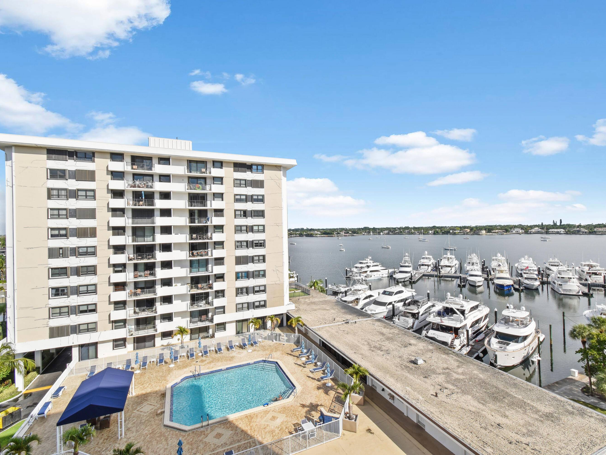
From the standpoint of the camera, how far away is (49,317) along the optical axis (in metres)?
27.3

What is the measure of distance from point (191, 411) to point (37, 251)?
19.7 m

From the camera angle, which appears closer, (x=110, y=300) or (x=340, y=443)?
(x=340, y=443)

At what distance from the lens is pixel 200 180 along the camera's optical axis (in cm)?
3336

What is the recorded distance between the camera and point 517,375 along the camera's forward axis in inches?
1218

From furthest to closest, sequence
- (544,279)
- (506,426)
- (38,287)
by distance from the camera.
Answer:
(544,279), (38,287), (506,426)

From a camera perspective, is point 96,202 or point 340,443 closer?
point 340,443

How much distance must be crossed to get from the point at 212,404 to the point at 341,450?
9841 millimetres

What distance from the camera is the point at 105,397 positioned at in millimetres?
17668

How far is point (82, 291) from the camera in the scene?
28.6 metres

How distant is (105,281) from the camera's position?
2925 centimetres

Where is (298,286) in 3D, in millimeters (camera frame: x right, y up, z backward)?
(-611, -9709, -49428)

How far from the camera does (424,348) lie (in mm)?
25248

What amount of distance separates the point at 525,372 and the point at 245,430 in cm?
3057

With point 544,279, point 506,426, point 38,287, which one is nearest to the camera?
point 506,426

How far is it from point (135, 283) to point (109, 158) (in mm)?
12453

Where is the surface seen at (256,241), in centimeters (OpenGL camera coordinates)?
(-540, -170, -3542)

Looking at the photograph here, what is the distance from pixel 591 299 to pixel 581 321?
18.5 meters

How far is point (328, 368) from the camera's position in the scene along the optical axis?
24451 millimetres

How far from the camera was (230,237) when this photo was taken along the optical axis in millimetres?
34103

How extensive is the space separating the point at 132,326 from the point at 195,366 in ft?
28.5

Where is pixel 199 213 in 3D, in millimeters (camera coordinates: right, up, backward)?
(-11356, 1514, -33555)

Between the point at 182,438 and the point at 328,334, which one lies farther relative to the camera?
the point at 328,334
